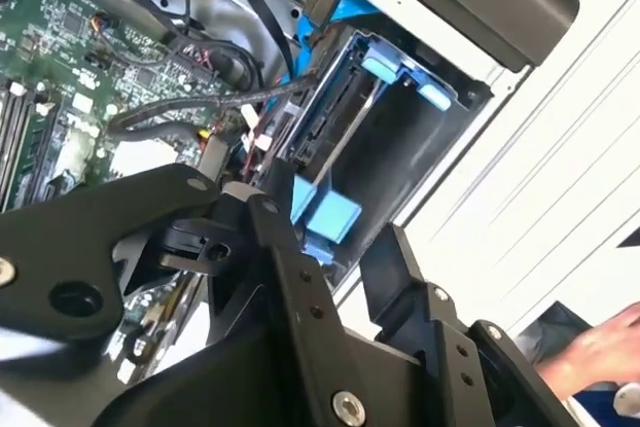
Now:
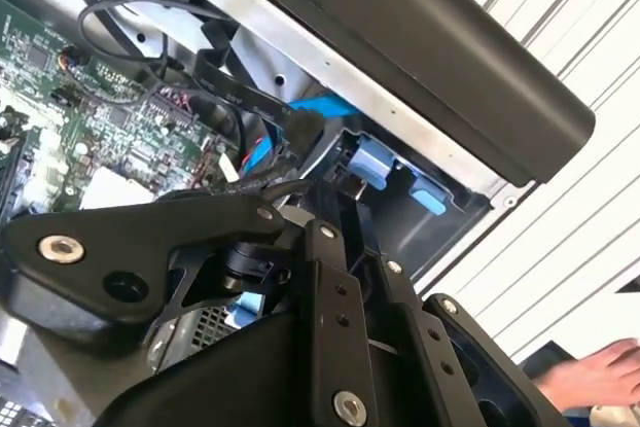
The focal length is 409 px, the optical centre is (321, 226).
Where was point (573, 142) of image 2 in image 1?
[560, 25]
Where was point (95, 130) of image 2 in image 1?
[123, 92]
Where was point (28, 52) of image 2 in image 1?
[64, 20]
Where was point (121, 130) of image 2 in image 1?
[148, 91]
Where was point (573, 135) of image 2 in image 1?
[559, 18]
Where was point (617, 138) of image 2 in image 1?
[613, 78]
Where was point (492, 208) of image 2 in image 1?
[492, 96]
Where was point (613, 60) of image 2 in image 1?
[604, 0]
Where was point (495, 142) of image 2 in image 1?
[491, 27]
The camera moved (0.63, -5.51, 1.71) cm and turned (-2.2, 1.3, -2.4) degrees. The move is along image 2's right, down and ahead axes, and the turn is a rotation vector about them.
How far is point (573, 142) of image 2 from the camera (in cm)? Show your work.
In image 1: (560, 25)
Lens distortion: small
Without the rotation = (560, 25) rotated by (2.2, -1.3, 2.4) degrees = (561, 18)
Shift in y = 18 - 142 = -124 px
Pixels from centre = 18 - 226 = -208 px
Depth = (focal length × move down - pixels from centre × move ahead) / shift = (409 × (-5.51) - (-208) × 1.71) / (-124) = (-2253.59 - (-355.68)) / (-124) = -1897.91 / (-124) = 15.3 cm
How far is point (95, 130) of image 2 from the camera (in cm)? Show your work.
In image 1: (123, 92)
Lens distortion: small
Without the rotation = (123, 92) rotated by (2.2, -1.3, 2.4) degrees = (115, 64)
Shift in y = 64 - 130 = -66 px
Pixels from centre = 64 - 226 = -162 px
Depth = (focal length × move down - pixels from centre × move ahead) / shift = (409 × (-5.51) - (-162) × 1.71) / (-66) = (-2253.59 - (-277.02)) / (-66) = -1976.57 / (-66) = 29.9 cm
